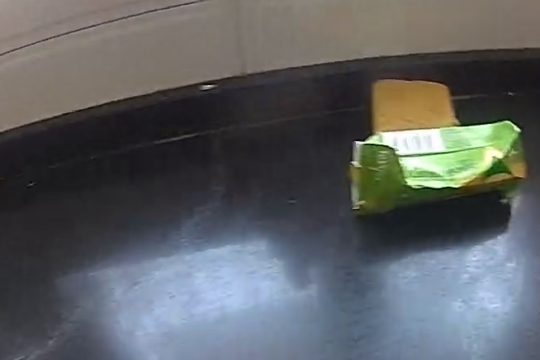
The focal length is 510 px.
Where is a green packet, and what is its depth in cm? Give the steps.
Position in the image: (396, 168)
Opposite edges: (350, 177), (522, 150)
Span in the image = sqrt((522 - 350)**2 + (177 - 150)**2) = 174 px
True span ~ 12.1 cm
Depth = focal length * true span / span in the image = 510 * 12.1 / 174 = 35.5 cm
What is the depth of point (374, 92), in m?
0.402
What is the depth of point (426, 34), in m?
0.410
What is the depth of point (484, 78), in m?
0.440
